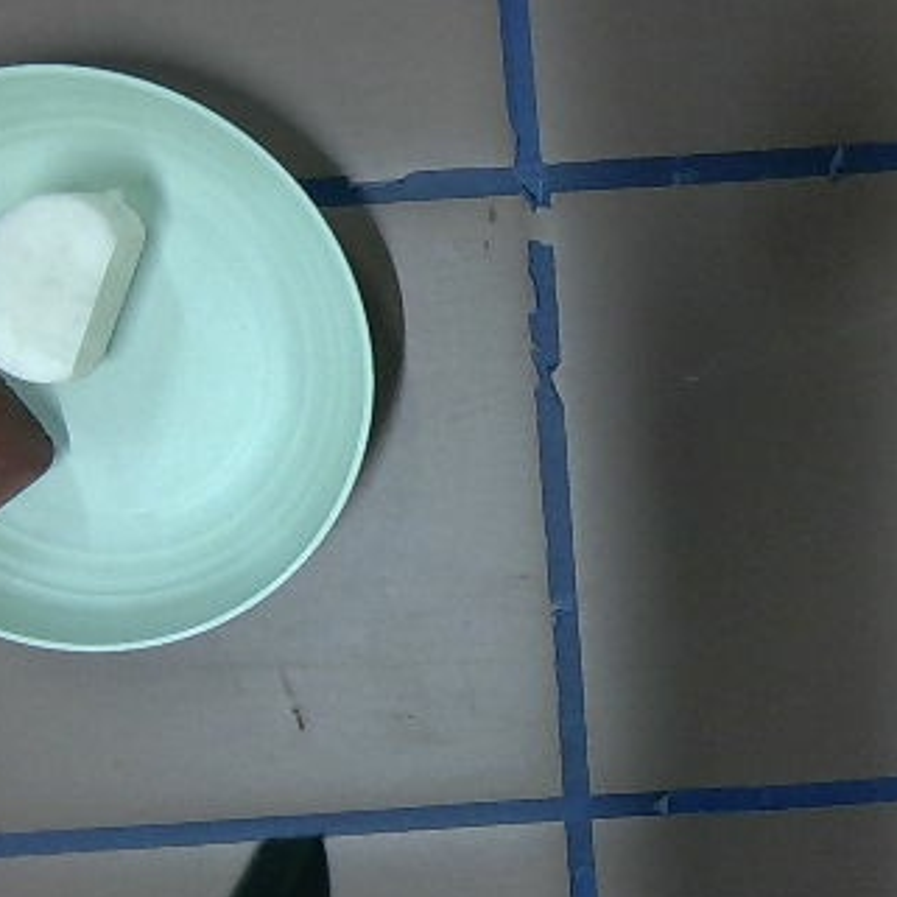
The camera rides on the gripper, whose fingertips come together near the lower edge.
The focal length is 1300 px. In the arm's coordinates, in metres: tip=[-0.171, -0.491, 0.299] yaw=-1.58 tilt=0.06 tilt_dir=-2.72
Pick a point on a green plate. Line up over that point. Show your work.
Green plate: at (213, 437)
Spot straight below the gripper: (635, 417)
Offset right in the picture: about -0.151 m
Offset up in the picture: about -0.002 m
Picture right, in the arm's axes = (cos(yaw), sin(yaw)) = (cos(-1.58), sin(-1.58)) = (-0.009, -1.000)
Picture up, in the arm's axes = (-sin(yaw), cos(yaw)) = (1.000, -0.009)
Move = offset right * picture right + offset up * picture up = -0.151 * (-0.009, -1.000) + (-0.002) * (1.000, -0.009) = (-0.001, 0.151) m
Goal = tip + move = (-0.171, -0.491) + (-0.001, 0.151) = (-0.172, -0.340) m
Distance to move = sqrt((-0.001)^2 + 0.151^2) = 0.151 m
Lined up to begin with (within 0.02 m)? 0.151 >= 0.02, so no
